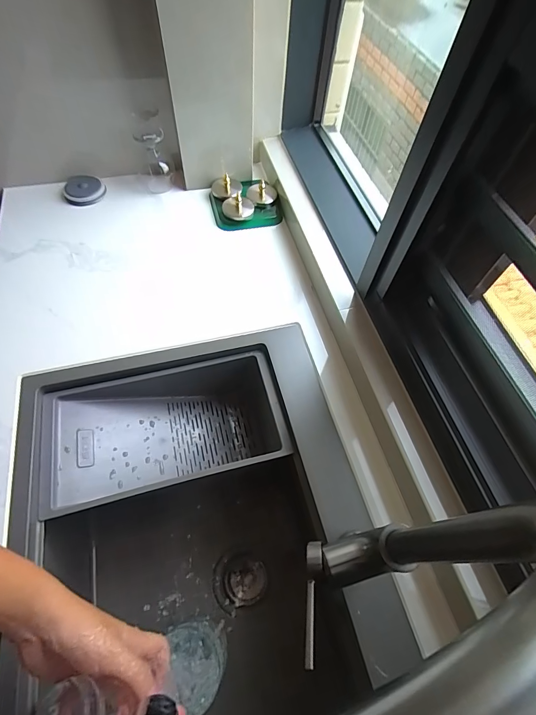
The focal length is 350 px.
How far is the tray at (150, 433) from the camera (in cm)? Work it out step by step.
Edges: (40, 457), (277, 399)
Actual span: about 43.5 cm
Span in the image = sqrt((277 - 40)^2 + (457 - 399)^2) = 244 px
Distance = focal length * actual span / span in the image = 350 * 43.5 / 244 = 62.4 cm
